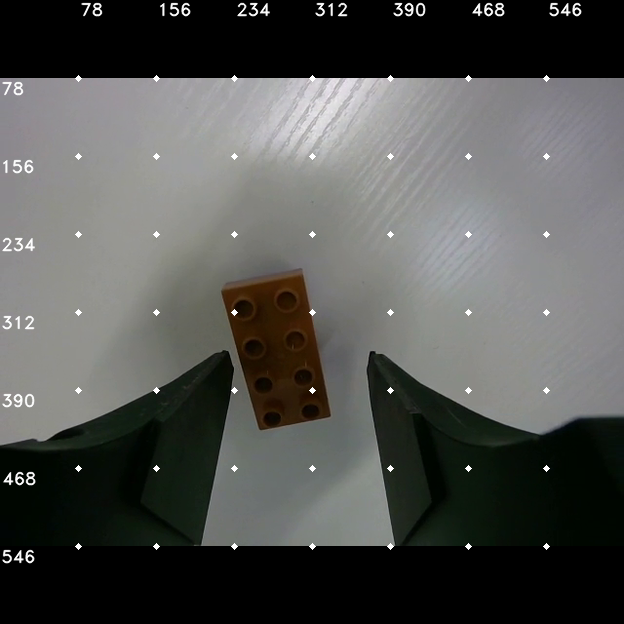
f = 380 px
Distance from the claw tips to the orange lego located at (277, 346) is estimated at 1 centimetre.
